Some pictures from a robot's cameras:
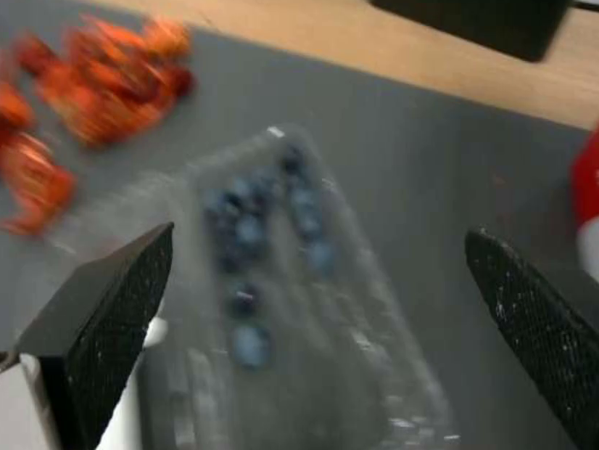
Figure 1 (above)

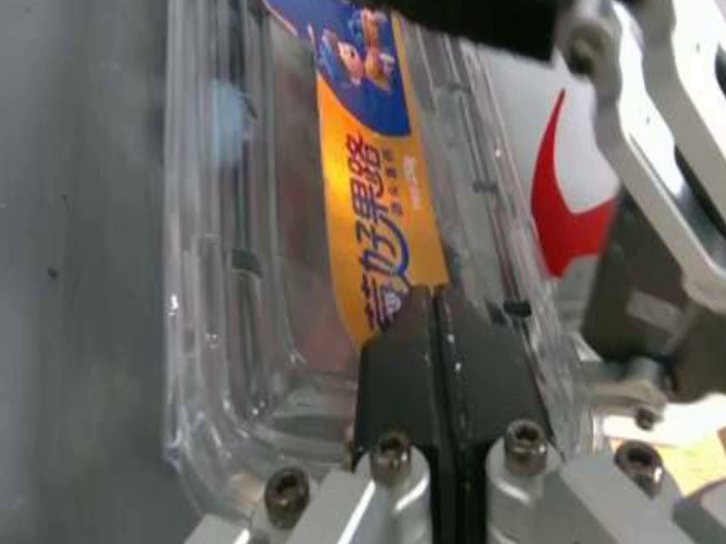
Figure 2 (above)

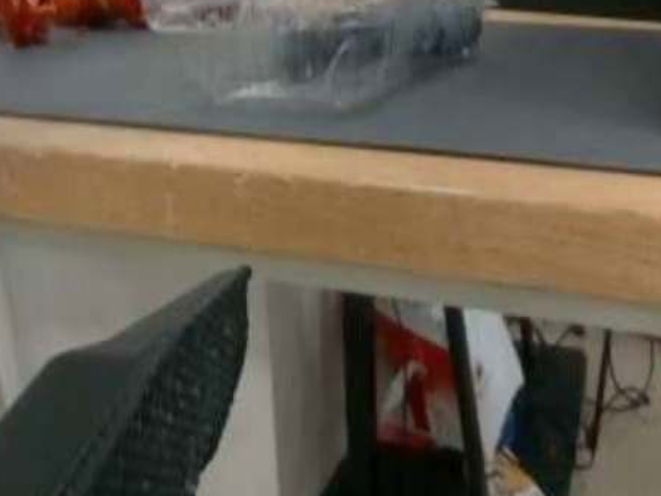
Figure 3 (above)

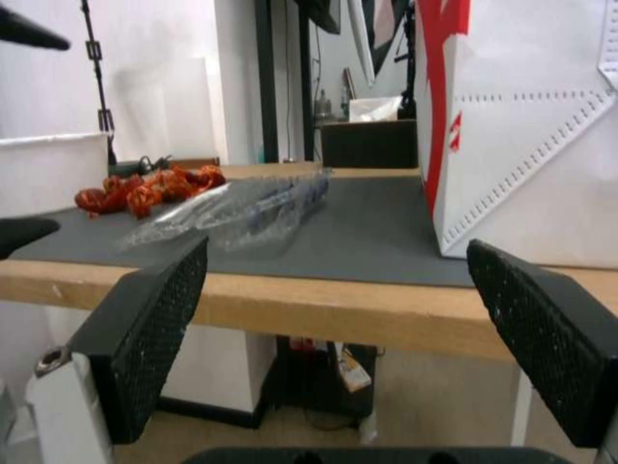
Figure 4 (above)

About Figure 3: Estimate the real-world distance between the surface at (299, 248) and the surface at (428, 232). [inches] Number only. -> 1.7
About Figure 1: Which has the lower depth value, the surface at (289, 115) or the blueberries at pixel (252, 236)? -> blueberries at pixel (252, 236)
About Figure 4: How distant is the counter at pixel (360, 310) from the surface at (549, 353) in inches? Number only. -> 5.0
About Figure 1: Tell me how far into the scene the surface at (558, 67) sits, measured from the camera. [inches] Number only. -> 16.9
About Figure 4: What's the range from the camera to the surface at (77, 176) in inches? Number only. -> 20.0
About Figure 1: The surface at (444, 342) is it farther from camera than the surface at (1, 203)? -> no
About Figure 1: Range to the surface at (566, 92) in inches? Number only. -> 15.7
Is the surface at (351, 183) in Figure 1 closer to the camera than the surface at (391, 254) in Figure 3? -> no
